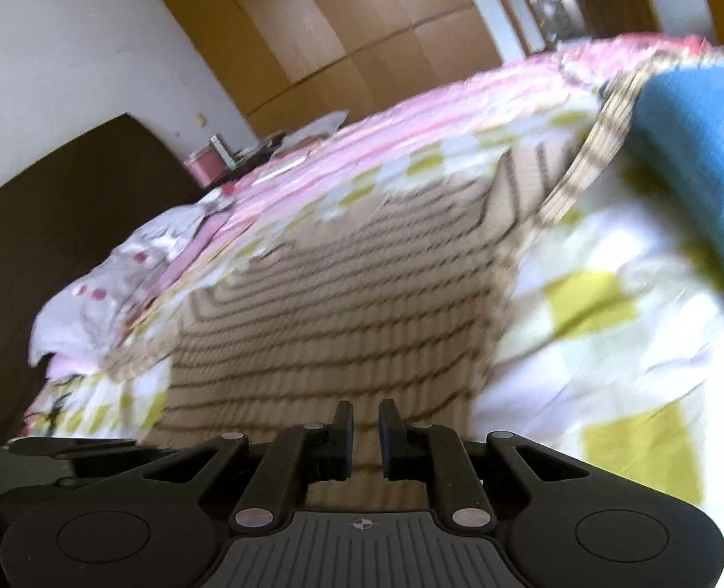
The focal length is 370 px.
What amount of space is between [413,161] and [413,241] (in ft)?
0.854

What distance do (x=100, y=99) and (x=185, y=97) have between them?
62.9 cm

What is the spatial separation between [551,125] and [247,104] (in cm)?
226.9

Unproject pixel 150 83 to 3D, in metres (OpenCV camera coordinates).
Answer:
(-1.125, -1.156, 1.521)

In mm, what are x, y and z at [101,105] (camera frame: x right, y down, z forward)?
(-1177, -888, 1217)

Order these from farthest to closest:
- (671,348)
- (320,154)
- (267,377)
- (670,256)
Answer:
(320,154), (267,377), (670,256), (671,348)

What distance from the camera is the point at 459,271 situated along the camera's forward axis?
0.263 metres

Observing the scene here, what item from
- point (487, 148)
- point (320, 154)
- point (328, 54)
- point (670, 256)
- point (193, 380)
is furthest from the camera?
point (328, 54)

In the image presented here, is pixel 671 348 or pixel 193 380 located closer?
pixel 671 348

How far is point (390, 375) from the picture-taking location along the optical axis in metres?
0.228

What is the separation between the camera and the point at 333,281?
1.159 feet

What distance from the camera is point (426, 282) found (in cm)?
27.7

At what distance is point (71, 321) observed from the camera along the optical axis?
24.06 inches

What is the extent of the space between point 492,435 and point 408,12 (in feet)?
7.660

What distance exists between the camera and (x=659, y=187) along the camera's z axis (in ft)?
0.742

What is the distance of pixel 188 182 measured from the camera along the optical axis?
4.886 feet

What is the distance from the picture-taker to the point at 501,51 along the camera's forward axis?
1.788 meters

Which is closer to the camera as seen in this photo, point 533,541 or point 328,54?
point 533,541

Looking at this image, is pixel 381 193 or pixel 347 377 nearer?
pixel 347 377

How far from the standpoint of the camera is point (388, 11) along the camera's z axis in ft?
5.572

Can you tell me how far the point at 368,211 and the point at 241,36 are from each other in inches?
88.45

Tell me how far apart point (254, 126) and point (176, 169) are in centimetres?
100.9

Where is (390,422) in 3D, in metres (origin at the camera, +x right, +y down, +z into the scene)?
(0.008, 0.038, 0.104)
